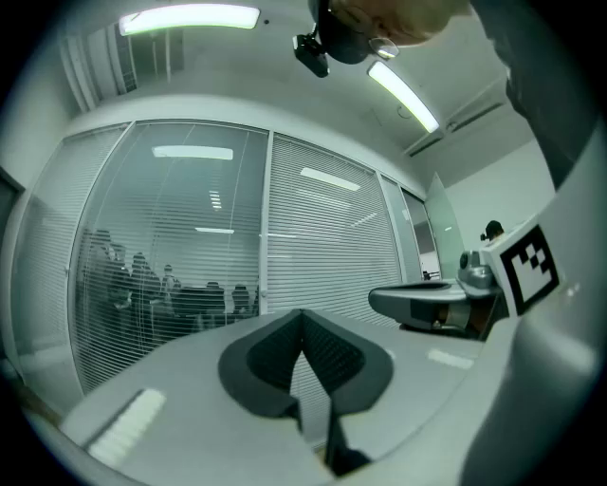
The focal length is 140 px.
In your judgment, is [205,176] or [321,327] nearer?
[321,327]

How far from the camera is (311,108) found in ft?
3.357

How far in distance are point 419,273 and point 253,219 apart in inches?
50.19

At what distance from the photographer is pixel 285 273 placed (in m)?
0.595

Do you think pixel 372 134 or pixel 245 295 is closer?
pixel 245 295

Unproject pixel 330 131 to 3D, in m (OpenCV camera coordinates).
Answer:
(0.225, -0.903, 0.997)

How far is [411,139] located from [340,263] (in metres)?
2.373

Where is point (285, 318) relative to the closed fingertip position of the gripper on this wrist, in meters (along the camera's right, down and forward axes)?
(-0.020, -0.001, -0.021)

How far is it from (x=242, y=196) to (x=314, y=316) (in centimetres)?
64.6

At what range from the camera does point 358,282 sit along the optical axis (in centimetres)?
73.4

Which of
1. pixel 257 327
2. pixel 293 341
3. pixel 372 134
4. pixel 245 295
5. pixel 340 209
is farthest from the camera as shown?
pixel 372 134

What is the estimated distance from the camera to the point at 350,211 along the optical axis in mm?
832

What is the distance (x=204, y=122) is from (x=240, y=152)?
0.338 m

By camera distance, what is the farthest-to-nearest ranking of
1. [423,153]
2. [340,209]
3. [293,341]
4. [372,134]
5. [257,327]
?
[423,153], [372,134], [340,209], [293,341], [257,327]

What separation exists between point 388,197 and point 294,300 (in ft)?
3.325

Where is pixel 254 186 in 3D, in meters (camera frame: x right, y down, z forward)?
(-0.233, -0.265, 0.647)

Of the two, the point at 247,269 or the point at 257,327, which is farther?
the point at 247,269

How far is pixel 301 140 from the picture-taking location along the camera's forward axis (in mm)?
814

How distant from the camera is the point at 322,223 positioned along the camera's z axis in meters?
0.733

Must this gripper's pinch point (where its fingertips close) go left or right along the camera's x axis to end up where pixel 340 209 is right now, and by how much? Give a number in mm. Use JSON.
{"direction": "right", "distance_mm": 212}

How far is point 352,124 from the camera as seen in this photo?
120.4cm

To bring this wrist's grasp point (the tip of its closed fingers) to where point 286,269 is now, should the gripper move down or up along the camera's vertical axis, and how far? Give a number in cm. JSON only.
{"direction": "down", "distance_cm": 6.5}

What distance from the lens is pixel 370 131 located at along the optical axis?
134.1 cm

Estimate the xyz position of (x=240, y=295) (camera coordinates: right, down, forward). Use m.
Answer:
(-0.242, 0.210, 0.508)

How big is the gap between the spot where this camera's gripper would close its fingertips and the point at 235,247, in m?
0.521

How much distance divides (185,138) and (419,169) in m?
2.692

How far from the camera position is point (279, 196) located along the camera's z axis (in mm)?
674
